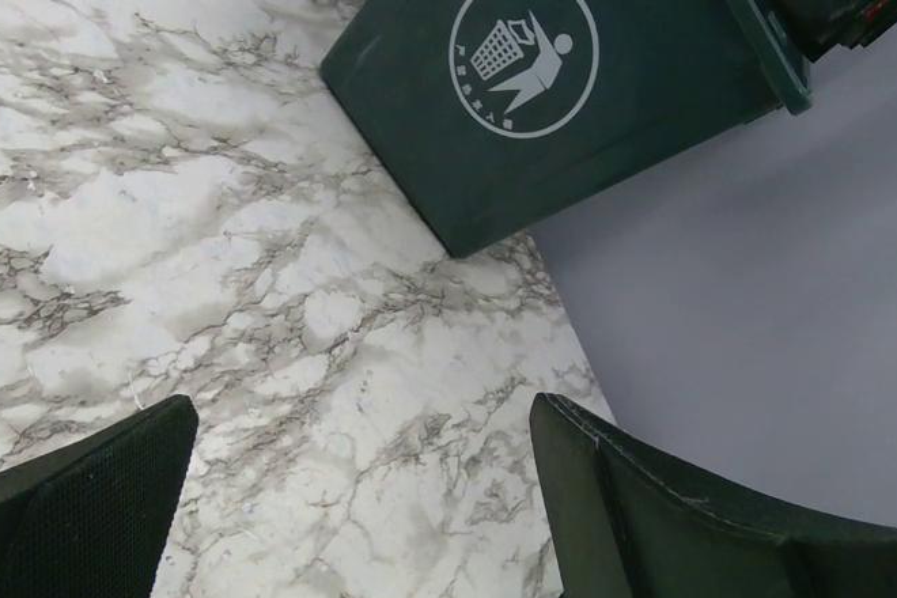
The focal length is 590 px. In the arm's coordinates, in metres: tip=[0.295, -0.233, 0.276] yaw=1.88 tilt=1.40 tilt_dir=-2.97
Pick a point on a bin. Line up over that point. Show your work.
Bin: at (518, 101)
Spot straight below the gripper: (82, 536)
Offset right in the picture ≈ 0.233 m
Offset up in the picture ≈ 0.361 m
Picture right, in the arm's axes = (cos(yaw), sin(yaw)) = (cos(1.88), sin(1.88)) = (-0.304, 0.953)
Picture up, in the arm's axes = (-sin(yaw), cos(yaw)) = (-0.953, -0.304)
Move = offset right × picture right + offset up × picture up = 0.233 × (-0.304, 0.953) + 0.361 × (-0.953, -0.304) = (-0.415, 0.112) m
Target = tip + move = (0.295, -0.233) + (-0.415, 0.112) = (-0.120, -0.121) m
Distance to move = √((-0.415)² + 0.112²) = 0.430 m
Already lined up (within 0.02 m)? 0.430 ≥ 0.02, so no
